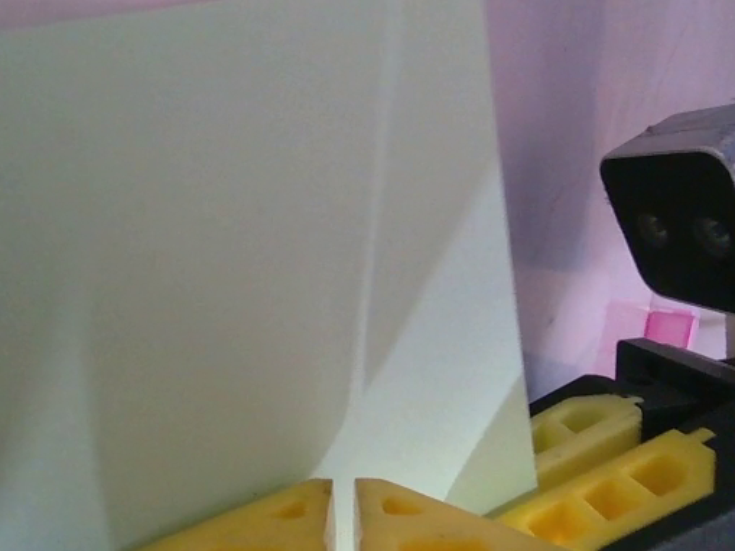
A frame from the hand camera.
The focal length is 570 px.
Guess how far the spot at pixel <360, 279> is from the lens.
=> The depth is 97mm.
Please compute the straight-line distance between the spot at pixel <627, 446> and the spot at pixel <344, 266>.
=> I get 89mm.
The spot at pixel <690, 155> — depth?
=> That's 123mm.
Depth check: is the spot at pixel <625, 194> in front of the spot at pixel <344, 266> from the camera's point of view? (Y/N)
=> N
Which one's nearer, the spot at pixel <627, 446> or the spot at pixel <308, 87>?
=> The spot at pixel <308, 87> is the nearer one.
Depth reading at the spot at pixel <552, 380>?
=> Approximately 207mm.
